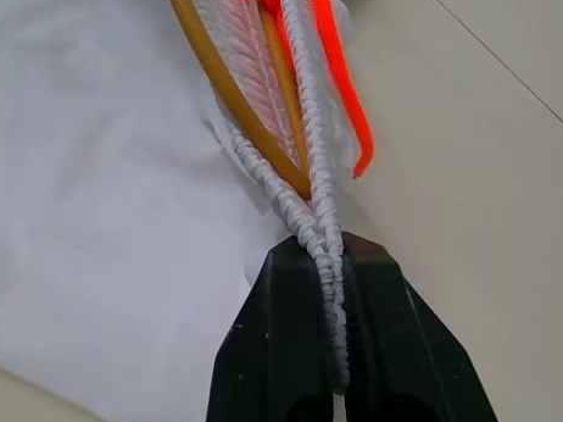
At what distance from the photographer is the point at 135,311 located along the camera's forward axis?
0.605 ft

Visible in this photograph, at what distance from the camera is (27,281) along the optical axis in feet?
0.607

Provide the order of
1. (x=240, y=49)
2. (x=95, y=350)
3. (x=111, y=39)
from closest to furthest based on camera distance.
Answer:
(x=240, y=49) → (x=95, y=350) → (x=111, y=39)

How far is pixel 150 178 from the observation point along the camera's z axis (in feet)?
0.695

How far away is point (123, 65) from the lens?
0.236 meters

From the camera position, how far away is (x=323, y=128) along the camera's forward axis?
0.096m

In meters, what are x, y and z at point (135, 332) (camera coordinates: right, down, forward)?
(-0.055, 0.046, 0.181)

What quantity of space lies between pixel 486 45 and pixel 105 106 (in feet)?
0.730

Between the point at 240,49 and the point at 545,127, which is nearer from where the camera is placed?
the point at 240,49

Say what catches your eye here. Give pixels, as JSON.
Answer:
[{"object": "orange cord", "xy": [321, 23]}, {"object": "wire hanger", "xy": [211, 60]}]

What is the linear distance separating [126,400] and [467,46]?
26.1cm

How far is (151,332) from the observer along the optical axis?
0.181m

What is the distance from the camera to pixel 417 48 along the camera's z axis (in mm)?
275

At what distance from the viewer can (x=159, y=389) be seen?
0.568 ft

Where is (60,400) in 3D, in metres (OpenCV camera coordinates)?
(-0.079, 0.068, 0.168)

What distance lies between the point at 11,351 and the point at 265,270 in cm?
14.5

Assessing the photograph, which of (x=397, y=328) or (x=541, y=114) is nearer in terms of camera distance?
(x=397, y=328)
